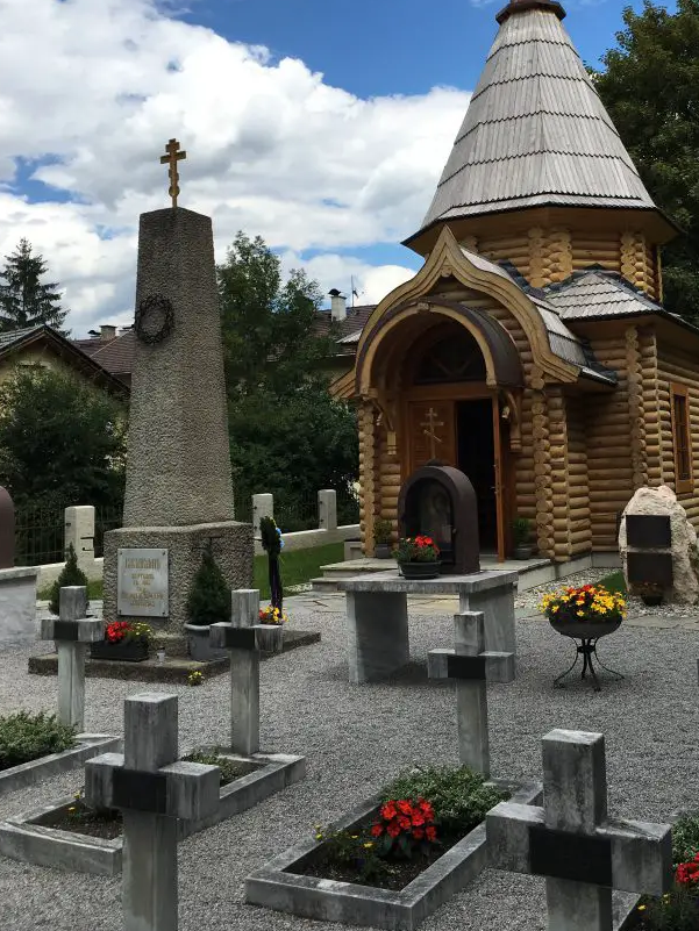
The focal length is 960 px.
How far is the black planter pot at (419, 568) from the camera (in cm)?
868.8
